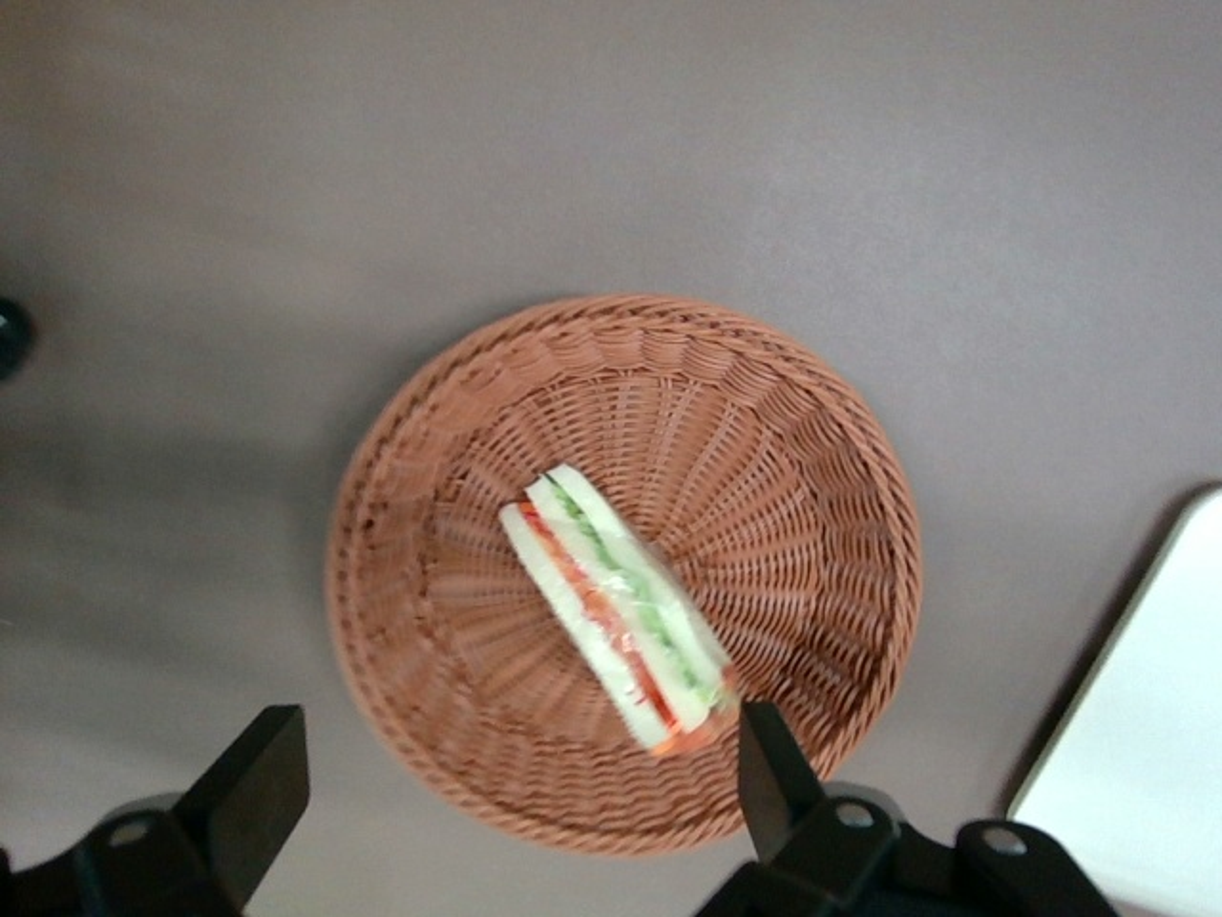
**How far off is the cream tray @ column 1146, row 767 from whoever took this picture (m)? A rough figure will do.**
0.45

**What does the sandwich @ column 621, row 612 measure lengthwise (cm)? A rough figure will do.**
15

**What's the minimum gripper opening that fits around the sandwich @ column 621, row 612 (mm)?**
56

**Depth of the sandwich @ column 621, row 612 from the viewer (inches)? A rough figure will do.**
13

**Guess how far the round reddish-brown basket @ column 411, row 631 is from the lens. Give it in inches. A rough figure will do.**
16

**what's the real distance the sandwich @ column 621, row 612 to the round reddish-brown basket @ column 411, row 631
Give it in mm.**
126

